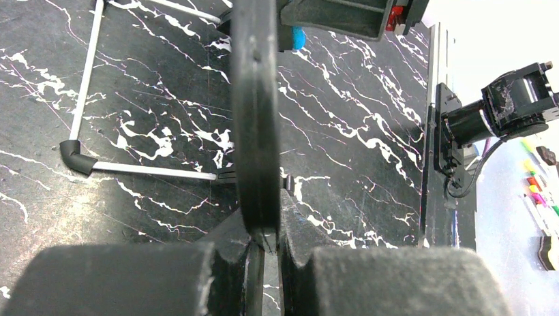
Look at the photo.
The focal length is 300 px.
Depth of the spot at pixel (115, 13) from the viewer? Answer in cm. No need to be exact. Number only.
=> 23
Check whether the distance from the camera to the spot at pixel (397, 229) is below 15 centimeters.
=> Nope
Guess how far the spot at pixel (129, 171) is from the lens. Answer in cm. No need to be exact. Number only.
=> 20
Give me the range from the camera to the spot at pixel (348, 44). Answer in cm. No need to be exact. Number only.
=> 42
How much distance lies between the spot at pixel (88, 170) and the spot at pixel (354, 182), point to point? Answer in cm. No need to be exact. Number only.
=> 25
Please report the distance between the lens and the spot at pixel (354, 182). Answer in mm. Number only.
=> 332
